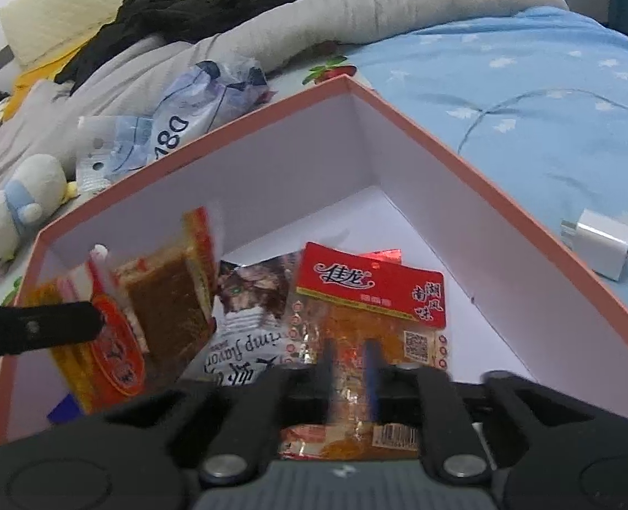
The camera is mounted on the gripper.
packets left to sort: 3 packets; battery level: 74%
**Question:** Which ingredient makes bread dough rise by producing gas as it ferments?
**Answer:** Yeast

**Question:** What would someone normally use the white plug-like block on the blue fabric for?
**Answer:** It looks like a power adapter, normally used for charging devices from a wall socket.

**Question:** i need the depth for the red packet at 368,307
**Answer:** Looks like 254 millimetres.

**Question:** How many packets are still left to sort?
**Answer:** 3 packets

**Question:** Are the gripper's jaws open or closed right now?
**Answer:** The gripper's jaws are open, with a gap between them.

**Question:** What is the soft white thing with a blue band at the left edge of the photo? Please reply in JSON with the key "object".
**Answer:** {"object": "plush toy"}

